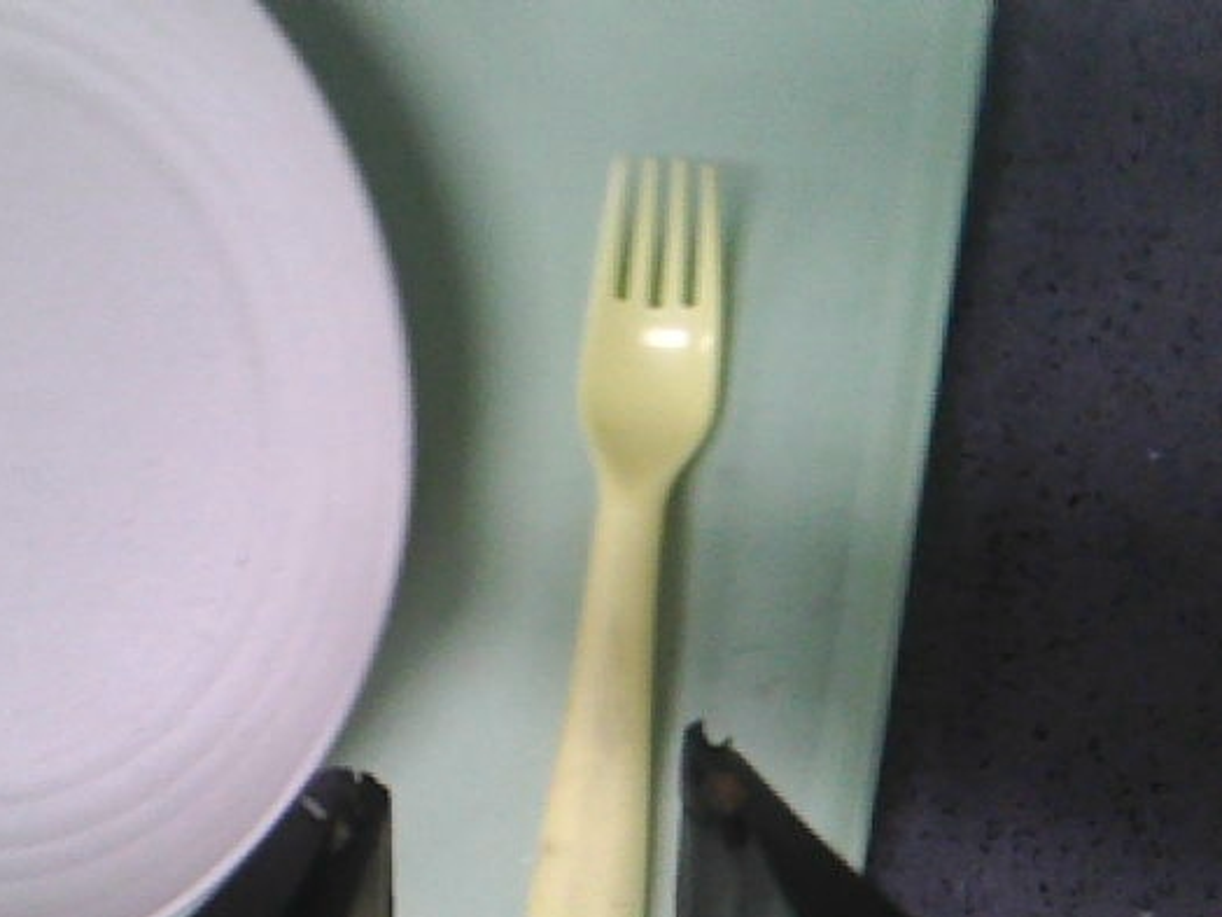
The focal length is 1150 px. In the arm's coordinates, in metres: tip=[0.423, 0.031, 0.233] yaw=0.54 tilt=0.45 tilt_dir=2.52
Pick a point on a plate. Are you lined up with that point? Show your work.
Plate: at (89, 390)
Spot straight below the gripper: (638, 723)
Offset right in the picture: about -0.116 m
Offset up in the picture: about 0.071 m
Picture right, in the arm's axes = (cos(yaw), sin(yaw)) = (cos(0.54), sin(0.54)) = (0.858, 0.514)
Picture up, in the arm's axes = (-sin(yaw), cos(yaw)) = (-0.514, 0.858)
Move = offset right * picture right + offset up * picture up = -0.116 * (0.858, 0.514) + 0.071 * (-0.514, 0.858) = (-0.136, 0.001) m
Target = tip + move = (0.423, 0.031) + (-0.136, 0.001) = (0.287, 0.032) m
Distance to move = sqrt((-0.136)^2 + 0.001^2) = 0.136 m
Lined up (within 0.02 m)? 0.136 >= 0.02, so no
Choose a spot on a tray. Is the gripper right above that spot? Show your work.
Tray: at (483, 110)
Spot straight below the gripper: (638, 723)
Offset right in the picture: about -0.027 m
Offset up in the picture: about 0.121 m
Picture right, in the arm's axes = (cos(yaw), sin(yaw)) = (cos(0.54), sin(0.54)) = (0.858, 0.514)
Picture up, in the arm's axes = (-sin(yaw), cos(yaw)) = (-0.514, 0.858)
Move = offset right * picture right + offset up * picture up = -0.027 * (0.858, 0.514) + 0.121 * (-0.514, 0.858) = (-0.085, 0.090) m
Target = tip + move = (0.423, 0.031) + (-0.085, 0.090) = (0.338, 0.121) m
Distance to move = sqrt((-0.085)^2 + 0.090^2) = 0.124 m
Lined up (within 0.02 m)? 0.124 >= 0.02, so no
